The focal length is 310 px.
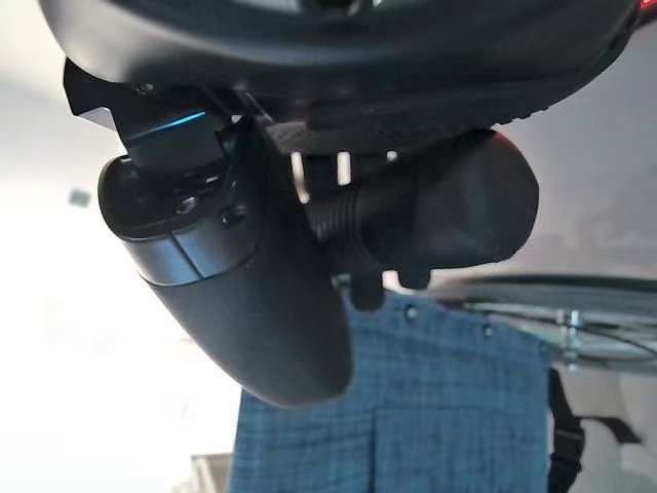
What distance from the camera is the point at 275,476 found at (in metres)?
0.16

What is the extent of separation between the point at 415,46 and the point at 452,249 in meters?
0.04

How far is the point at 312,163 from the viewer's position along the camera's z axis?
0.12 meters

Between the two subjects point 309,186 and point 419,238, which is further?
point 309,186

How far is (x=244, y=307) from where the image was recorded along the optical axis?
6.9cm

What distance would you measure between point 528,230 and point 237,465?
6.59 inches

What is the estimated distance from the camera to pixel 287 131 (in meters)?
0.07

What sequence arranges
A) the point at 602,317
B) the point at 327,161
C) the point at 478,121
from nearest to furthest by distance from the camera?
the point at 478,121
the point at 327,161
the point at 602,317

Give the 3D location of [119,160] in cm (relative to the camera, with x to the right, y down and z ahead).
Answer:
(-4.2, -1.9, 6.3)

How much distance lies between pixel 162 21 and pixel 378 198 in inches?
2.27

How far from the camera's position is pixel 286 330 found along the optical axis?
0.251 feet

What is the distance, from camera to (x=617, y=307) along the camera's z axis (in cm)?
45.6

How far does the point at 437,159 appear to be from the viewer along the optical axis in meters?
0.07

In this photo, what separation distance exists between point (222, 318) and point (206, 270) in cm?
1.5

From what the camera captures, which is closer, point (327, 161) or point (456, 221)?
point (456, 221)

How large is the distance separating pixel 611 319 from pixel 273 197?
60.4cm

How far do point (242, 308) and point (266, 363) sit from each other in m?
0.02

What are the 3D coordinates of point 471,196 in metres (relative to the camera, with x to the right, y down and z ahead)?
(0.032, -0.013, 0.068)

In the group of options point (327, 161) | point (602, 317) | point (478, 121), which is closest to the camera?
point (478, 121)

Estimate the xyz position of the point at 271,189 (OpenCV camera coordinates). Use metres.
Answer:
(-0.012, -0.014, 0.065)

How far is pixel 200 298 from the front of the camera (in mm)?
67

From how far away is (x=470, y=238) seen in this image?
7.0 cm

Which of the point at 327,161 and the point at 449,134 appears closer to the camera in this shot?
the point at 449,134
